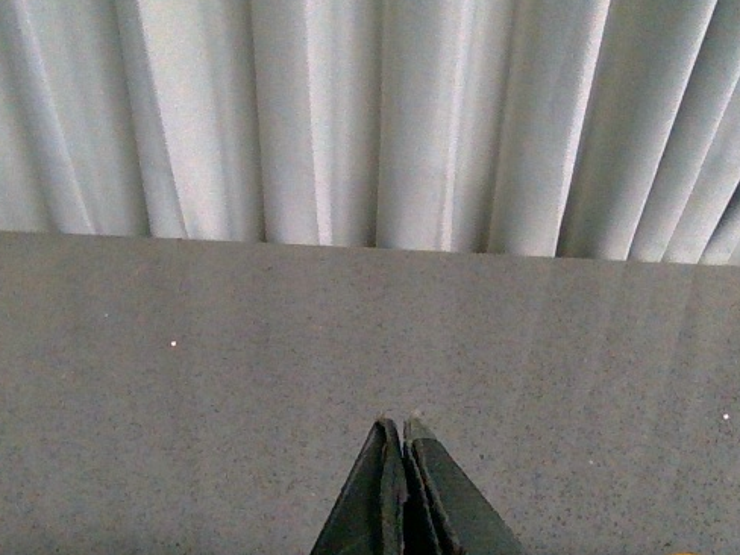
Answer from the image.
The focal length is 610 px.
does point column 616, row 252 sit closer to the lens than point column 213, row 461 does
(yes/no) no
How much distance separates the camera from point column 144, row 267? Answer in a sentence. Seen from the camera, point column 144, row 267 lies at a depth of 26.3 inches.
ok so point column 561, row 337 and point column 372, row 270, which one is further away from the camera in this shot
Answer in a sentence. Comparing point column 561, row 337 with point column 372, row 270, the object at greater depth is point column 372, row 270.
